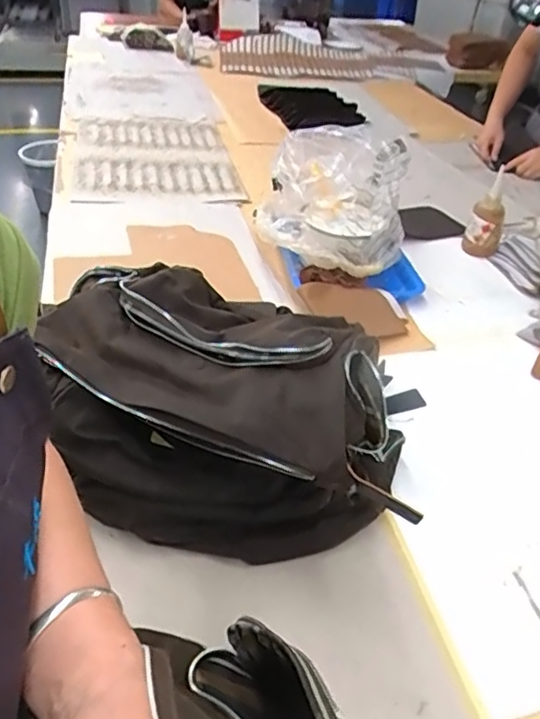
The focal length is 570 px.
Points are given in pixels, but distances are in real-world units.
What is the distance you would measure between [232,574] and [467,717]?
22.8 cm

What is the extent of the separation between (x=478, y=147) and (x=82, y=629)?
1.494 m

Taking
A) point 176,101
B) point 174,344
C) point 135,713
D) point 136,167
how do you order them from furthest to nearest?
point 176,101
point 136,167
point 174,344
point 135,713

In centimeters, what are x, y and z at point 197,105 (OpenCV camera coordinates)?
(-21.5, -75.9, 169.1)

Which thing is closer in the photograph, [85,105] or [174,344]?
[174,344]

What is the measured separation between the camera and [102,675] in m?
0.248

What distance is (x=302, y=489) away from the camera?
0.508 meters

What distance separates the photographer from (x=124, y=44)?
207.3 centimetres

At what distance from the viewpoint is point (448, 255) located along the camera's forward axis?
1.122 metres

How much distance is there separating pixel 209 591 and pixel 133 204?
828mm

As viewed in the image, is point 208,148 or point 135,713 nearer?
point 135,713

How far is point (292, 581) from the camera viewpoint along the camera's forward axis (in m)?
0.542

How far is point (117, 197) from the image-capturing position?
3.771 feet

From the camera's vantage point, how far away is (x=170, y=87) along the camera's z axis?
5.910 feet

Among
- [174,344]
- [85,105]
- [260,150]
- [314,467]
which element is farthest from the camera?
[85,105]

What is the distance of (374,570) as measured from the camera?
0.548 meters

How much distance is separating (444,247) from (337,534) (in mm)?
770

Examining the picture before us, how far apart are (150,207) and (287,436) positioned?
2.687 ft

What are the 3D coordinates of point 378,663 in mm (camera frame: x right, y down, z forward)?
(94, 264, 491)

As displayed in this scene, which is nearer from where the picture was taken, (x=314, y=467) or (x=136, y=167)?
(x=314, y=467)

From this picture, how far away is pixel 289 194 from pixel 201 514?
582 mm

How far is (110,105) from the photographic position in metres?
1.569

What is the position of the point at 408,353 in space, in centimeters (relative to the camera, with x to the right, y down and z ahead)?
(21.0, -0.9, 85.8)
